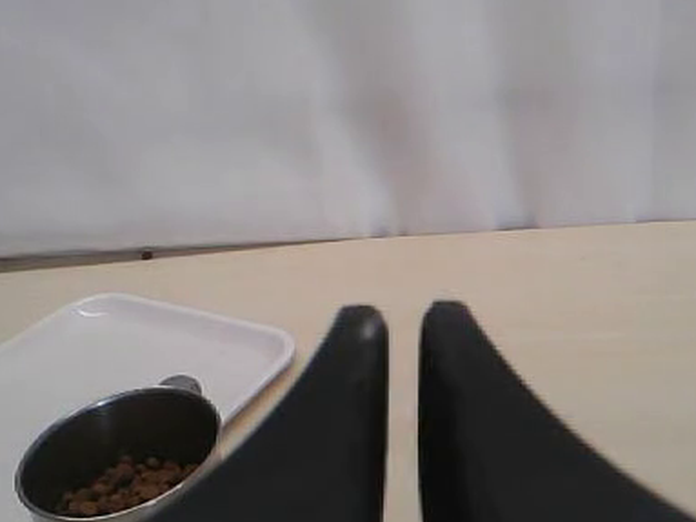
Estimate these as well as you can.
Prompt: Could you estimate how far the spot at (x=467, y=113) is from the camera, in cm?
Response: 62.2

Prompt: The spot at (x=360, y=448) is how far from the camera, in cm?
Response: 8.1

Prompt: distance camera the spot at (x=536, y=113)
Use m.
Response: 0.623

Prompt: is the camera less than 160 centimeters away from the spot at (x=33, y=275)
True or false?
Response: True.

